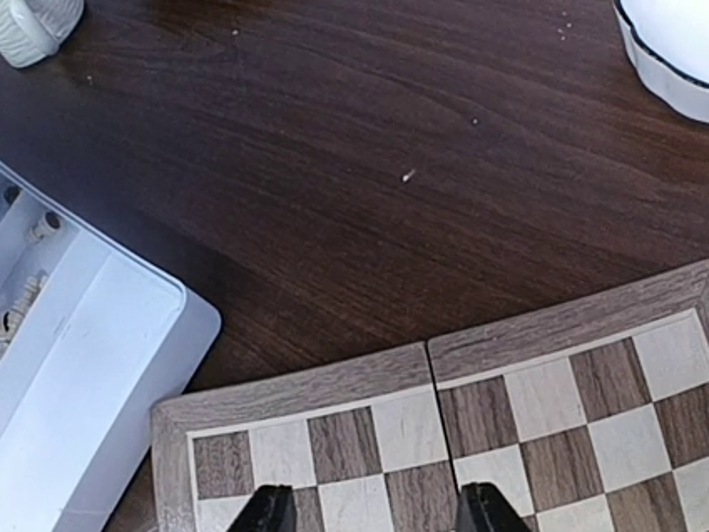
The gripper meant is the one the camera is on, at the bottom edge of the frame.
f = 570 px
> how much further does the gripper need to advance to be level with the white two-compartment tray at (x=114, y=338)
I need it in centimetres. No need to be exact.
Roughly 19 cm ahead of the tips.
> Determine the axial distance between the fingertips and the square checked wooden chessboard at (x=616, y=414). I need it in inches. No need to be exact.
4 in in the pointing direction.
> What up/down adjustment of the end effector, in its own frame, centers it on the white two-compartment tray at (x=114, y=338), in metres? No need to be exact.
Move the gripper 0.11 m down.
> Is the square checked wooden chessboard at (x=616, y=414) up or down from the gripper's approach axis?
Move the gripper down.
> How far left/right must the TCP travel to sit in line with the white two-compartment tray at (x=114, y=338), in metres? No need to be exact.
It comes to 0.15 m left.
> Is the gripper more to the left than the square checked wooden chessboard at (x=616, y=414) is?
Yes
